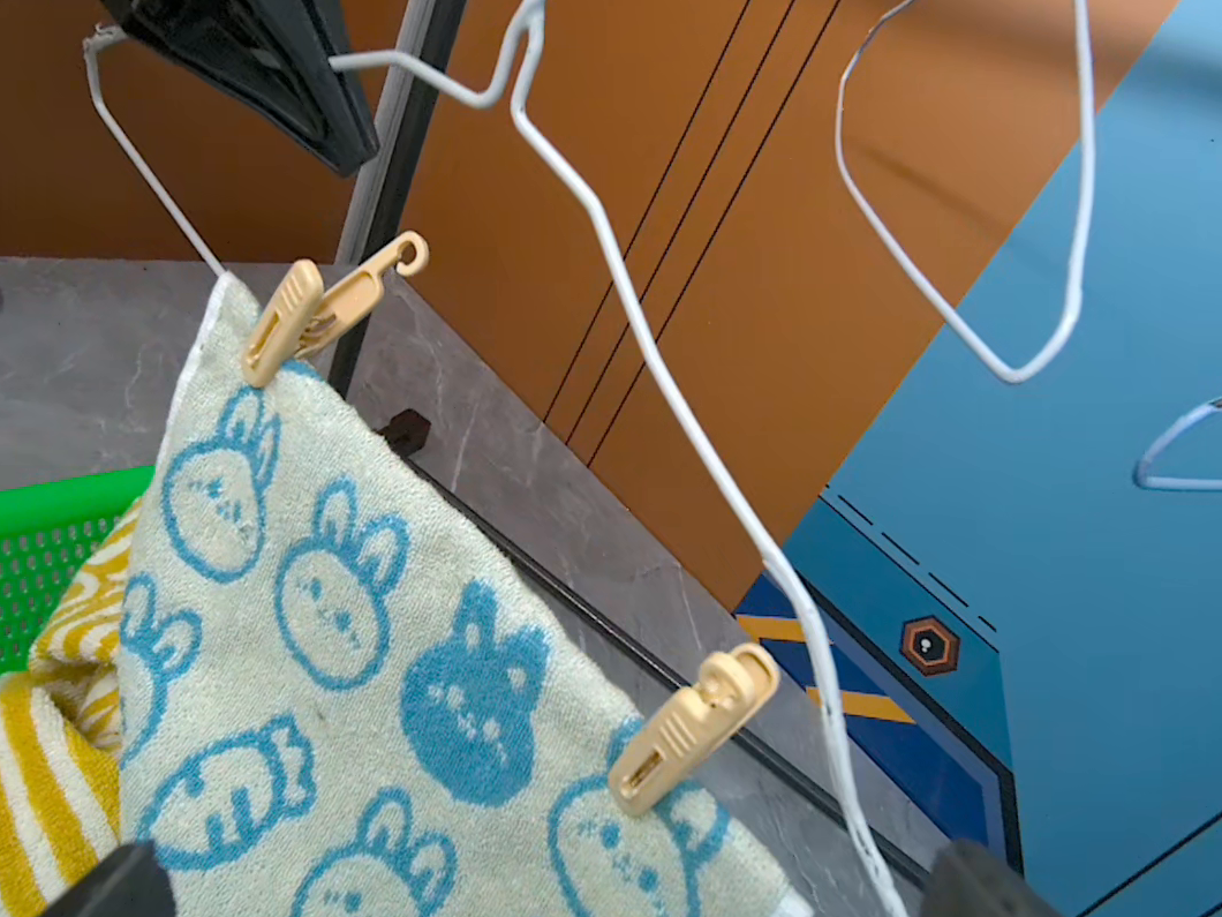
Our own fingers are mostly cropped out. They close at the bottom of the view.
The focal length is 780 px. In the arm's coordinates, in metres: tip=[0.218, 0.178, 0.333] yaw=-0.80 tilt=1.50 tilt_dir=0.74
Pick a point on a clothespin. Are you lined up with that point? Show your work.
Clothespin: at (736, 682)
Where the gripper would land if lowered vertically: below the picture
Error right in the picture ≈ 0.062 m
Error up in the picture ≈ 0.082 m
Picture right, in the arm's axes = (cos(yaw), sin(yaw)) = (cos(-0.80), sin(-0.80)) = (0.697, -0.717)
Picture up, in the arm's axes = (-sin(yaw), cos(yaw)) = (0.717, 0.697)
Move = error right × picture right + error up × picture up = 0.062 × (0.697, -0.717) + 0.082 × (0.717, 0.697) = (0.102, 0.013) m
Target = tip + move = (0.218, 0.178) + (0.102, 0.013) = (0.320, 0.191) m
Length of the move = √(0.102² + 0.013²) = 0.103 m
Lined up (within 0.02 m)? 0.103 ≥ 0.02, so no
